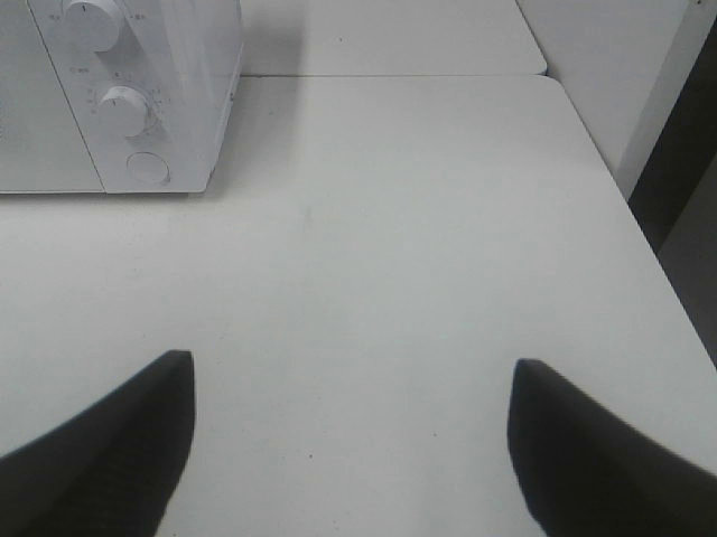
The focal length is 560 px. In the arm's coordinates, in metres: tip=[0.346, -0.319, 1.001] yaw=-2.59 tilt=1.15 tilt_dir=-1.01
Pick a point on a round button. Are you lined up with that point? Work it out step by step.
Round button: pixel (95, 21)
Going straight down, the gripper lands: below the picture
Error right in the picture ≈ -0.166 m
Error up in the picture ≈ 0.302 m
Picture right, in the arm's axes = (cos(yaw), sin(yaw)) = (cos(-2.59), sin(-2.59)) = (-0.852, -0.524)
Picture up, in the arm's axes = (-sin(yaw), cos(yaw)) = (0.524, -0.852)
Move = error right × picture right + error up × picture up = -0.166 × (-0.852, -0.524) + 0.302 × (0.524, -0.852) = (0.300, -0.170) m
Goal = tip + move = (0.346, -0.319) + (0.300, -0.170) = (0.646, -0.489) m
Distance to move = √(0.300² + (-0.170)²) = 0.345 m
Lined up (within 0.02 m)? 0.345 ≥ 0.02, so no
